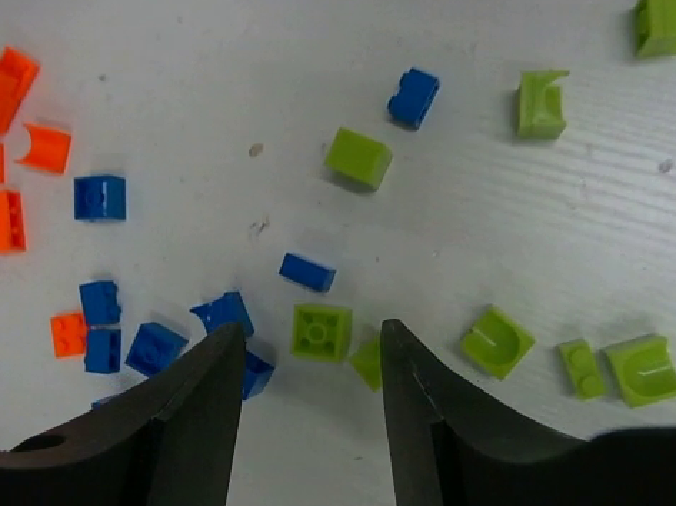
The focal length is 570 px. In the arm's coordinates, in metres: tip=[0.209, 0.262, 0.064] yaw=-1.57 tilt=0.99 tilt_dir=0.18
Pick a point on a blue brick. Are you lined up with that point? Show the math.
Blue brick: at (297, 269)
Going straight down, the gripper lands at: (339, 329)
Gap right in the picture ≈ -0.015 m
Gap up in the picture ≈ 0.019 m
Picture right, in the arm's axes = (cos(yaw), sin(yaw)) = (cos(-1.57), sin(-1.57)) = (0.001, -1.000)
Picture up, in the arm's axes = (-sin(yaw), cos(yaw)) = (1.000, 0.001)
Move = gap right * picture right + gap up * picture up = -0.015 * (0.001, -1.000) + 0.019 * (1.000, 0.001) = (0.019, 0.015) m
Target = tip + move = (0.209, 0.262) + (0.019, 0.015) = (0.228, 0.277) m
Length of the move = sqrt(0.019^2 + 0.015^2) = 0.024 m
Lined up (within 0.02 m)? 0.024 >= 0.02, so no
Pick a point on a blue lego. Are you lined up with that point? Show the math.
Blue lego: at (419, 87)
Going straight down, the gripper lands at: (339, 329)
Gap right in the picture ≈ 0.026 m
Gap up in the picture ≈ 0.075 m
Picture right, in the arm's axes = (cos(yaw), sin(yaw)) = (cos(-1.57), sin(-1.57)) = (0.001, -1.000)
Picture up, in the arm's axes = (-sin(yaw), cos(yaw)) = (1.000, 0.001)
Move = gap right * picture right + gap up * picture up = 0.026 * (0.001, -1.000) + 0.075 * (1.000, 0.001) = (0.075, -0.026) m
Target = tip + move = (0.209, 0.262) + (0.075, -0.026) = (0.284, 0.236) m
Length of the move = sqrt(0.075^2 + (-0.026)^2) = 0.079 m
Lined up (within 0.02 m)? 0.079 >= 0.02, so no
